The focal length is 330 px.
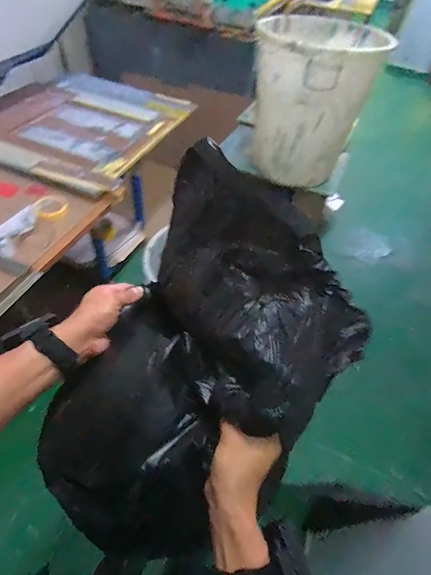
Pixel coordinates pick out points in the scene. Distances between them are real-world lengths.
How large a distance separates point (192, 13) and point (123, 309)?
2.451m

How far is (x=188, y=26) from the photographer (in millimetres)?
2229

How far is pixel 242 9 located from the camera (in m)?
2.153

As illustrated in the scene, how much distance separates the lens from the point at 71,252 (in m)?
1.556

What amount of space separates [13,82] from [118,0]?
0.969 metres

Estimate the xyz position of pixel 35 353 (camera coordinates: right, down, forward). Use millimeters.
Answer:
(-218, 80, 405)

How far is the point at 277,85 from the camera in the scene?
1.267 metres

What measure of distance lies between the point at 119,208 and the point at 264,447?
171.4cm

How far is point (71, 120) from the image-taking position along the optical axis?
1456 mm

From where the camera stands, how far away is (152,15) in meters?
2.187

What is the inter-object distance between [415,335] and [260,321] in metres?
1.834

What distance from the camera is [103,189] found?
46.19 inches

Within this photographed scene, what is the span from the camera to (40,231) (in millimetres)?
1022

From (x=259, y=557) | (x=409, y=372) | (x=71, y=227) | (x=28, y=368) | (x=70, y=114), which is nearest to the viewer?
(x=259, y=557)

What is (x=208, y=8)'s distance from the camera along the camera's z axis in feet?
6.660

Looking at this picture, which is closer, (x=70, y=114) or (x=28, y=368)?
(x=28, y=368)

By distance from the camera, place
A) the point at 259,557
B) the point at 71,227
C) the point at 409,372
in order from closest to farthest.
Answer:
the point at 259,557 → the point at 71,227 → the point at 409,372

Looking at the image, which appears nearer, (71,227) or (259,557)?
(259,557)

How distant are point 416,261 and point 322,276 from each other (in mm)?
2112

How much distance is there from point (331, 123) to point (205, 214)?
3.915 feet

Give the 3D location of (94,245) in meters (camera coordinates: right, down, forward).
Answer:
(-0.599, -0.209, 1.658)

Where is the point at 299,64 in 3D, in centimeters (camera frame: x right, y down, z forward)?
(29.3, -77.5, 116.1)

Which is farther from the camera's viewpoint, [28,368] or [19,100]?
[19,100]
